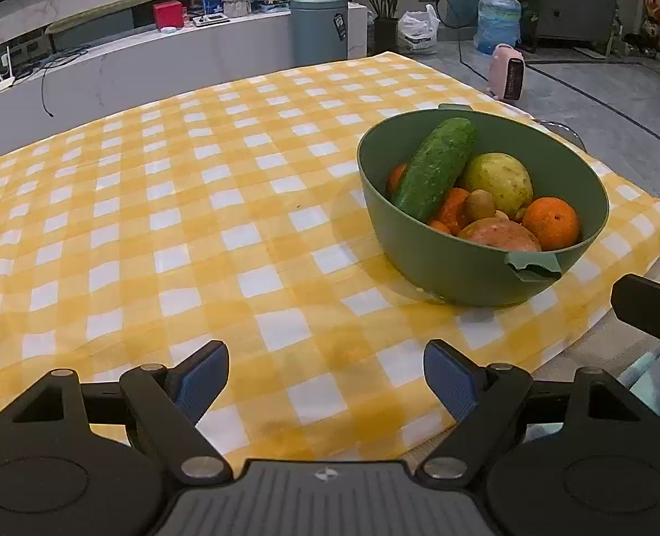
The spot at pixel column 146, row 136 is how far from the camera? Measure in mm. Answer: I'd estimate 503 millimeters.
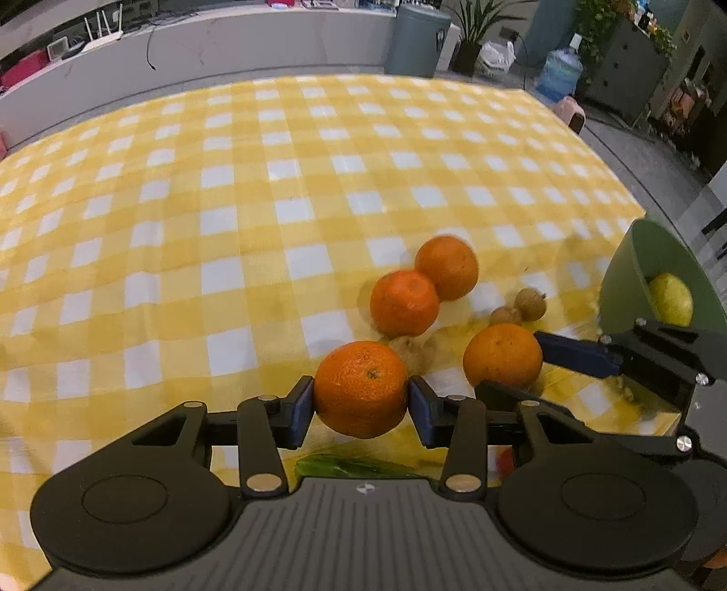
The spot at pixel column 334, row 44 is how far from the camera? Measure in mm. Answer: I'd estimate 1278 millimeters.
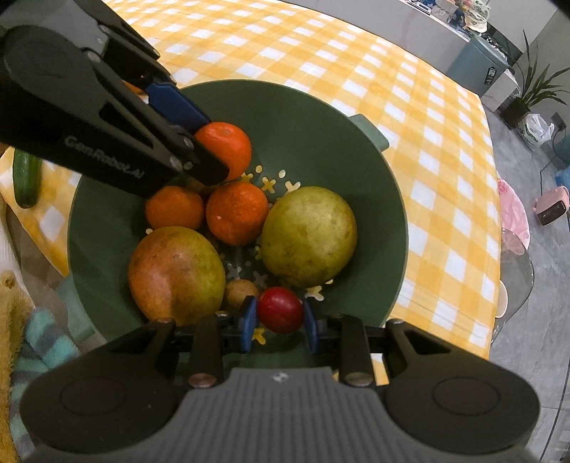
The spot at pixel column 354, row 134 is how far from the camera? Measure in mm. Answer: I'd estimate 168 millimeters.
